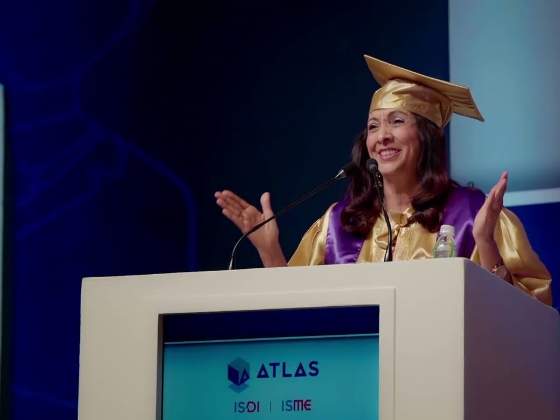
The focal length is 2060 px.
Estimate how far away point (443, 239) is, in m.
4.489
